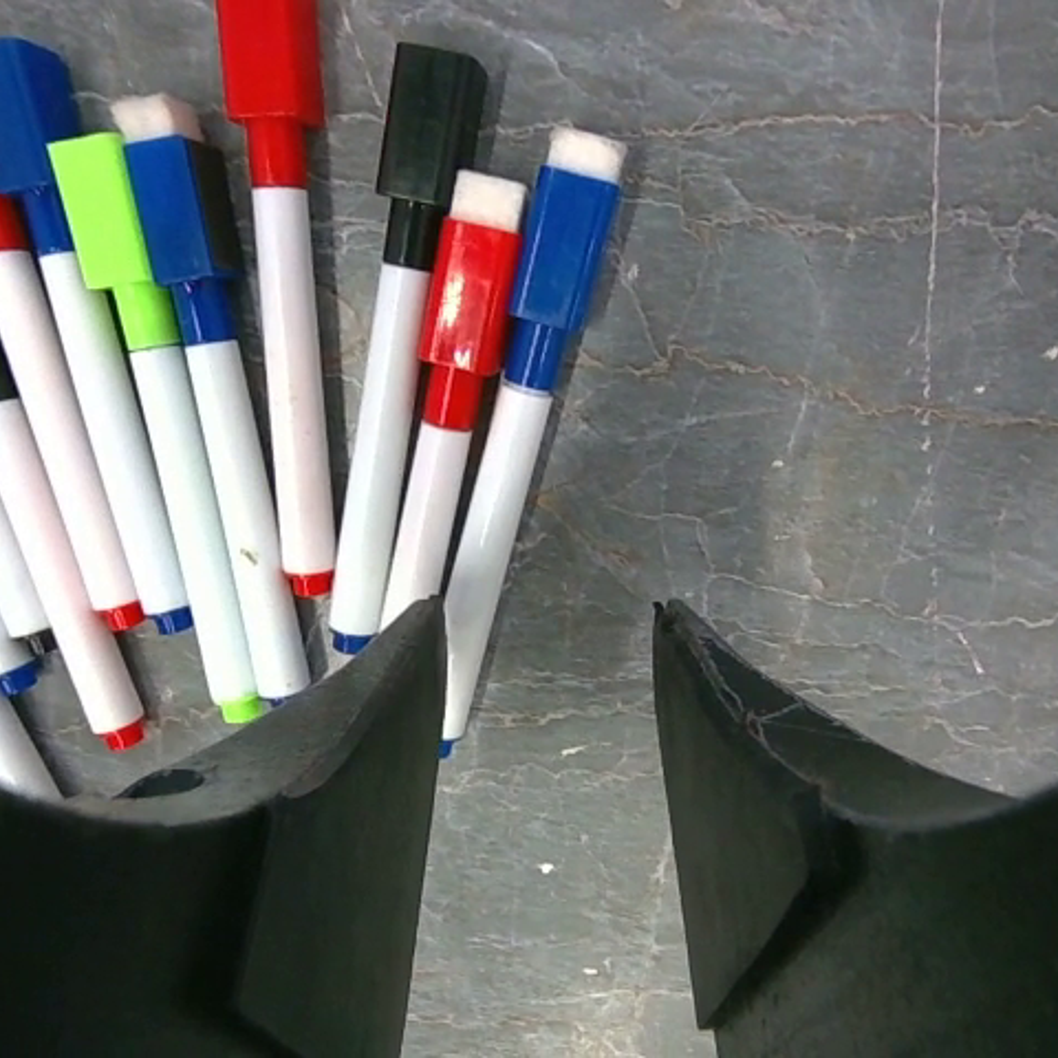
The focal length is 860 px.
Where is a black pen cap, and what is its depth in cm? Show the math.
Location: (437, 87)
Edge pixels: (412, 266), (443, 48)
Span in the image = √((443 − 412)² + (266 − 48)²) = 220 px
Real span ≈ 3.3 cm
Depth = focal length × real span / span in the image = 860 × 3.3 / 220 = 12.9 cm
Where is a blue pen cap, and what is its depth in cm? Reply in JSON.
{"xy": [16, 87], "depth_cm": 13.9}
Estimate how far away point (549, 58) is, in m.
0.14
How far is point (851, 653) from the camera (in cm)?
15.9
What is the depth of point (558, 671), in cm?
16.6
